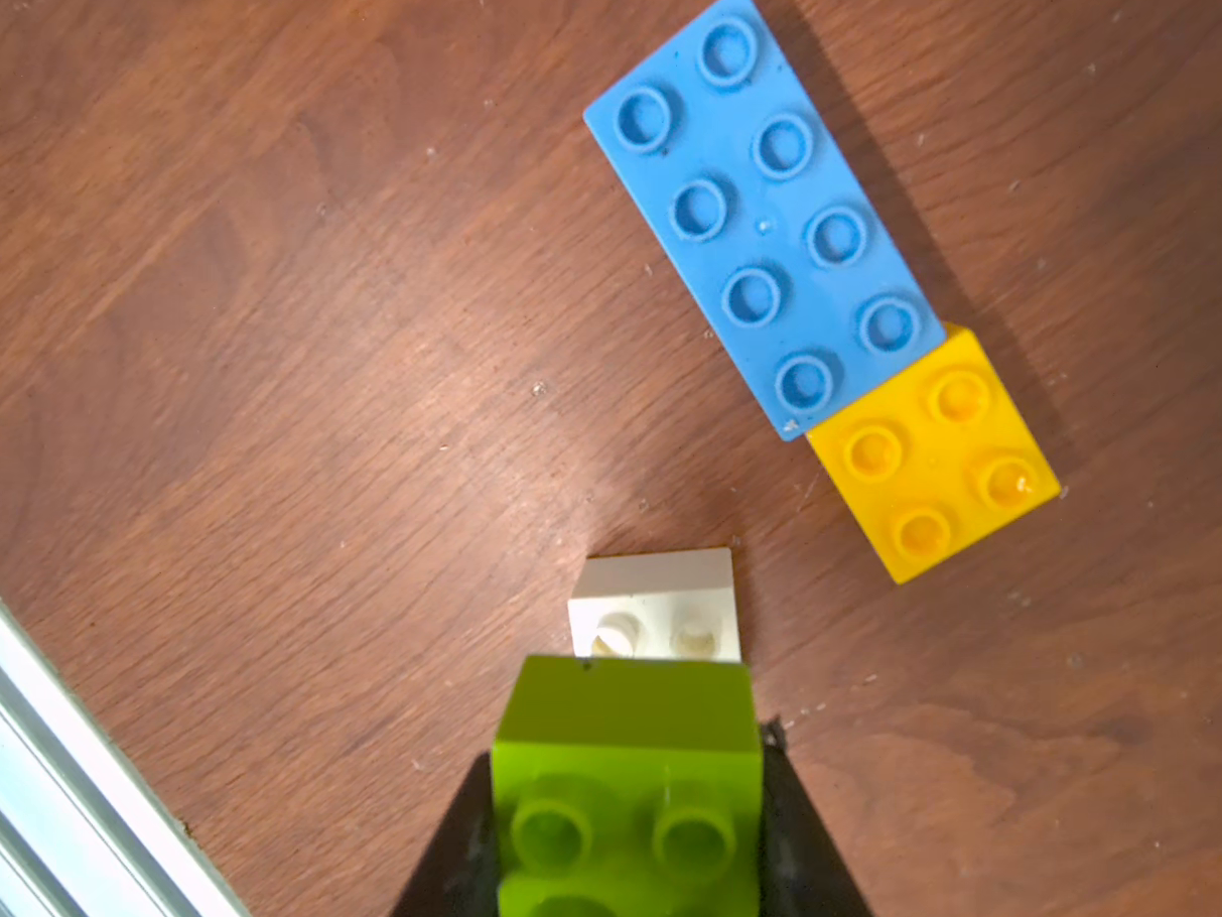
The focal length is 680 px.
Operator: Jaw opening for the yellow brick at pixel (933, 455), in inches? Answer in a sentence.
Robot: The estimated width of the yellow brick at pixel (933, 455) is 1.2 inches.
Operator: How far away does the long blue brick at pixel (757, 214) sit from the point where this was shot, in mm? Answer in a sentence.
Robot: Looking through the camera, the long blue brick at pixel (757, 214) is about 109 millimeters away.
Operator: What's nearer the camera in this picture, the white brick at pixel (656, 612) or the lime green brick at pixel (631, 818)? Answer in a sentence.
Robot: Looking at the white brick at pixel (656, 612) and the lime green brick at pixel (631, 818), what sits nearer the lens is the lime green brick.
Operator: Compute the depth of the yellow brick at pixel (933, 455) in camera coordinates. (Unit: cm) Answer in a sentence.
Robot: The distance from the camera to the yellow brick at pixel (933, 455) is 11.4 centimeters.
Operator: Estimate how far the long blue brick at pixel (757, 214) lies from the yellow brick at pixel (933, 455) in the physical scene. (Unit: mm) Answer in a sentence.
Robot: A string stretched from the yellow brick at pixel (933, 455) to the long blue brick at pixel (757, 214) would measure 48 millimeters.
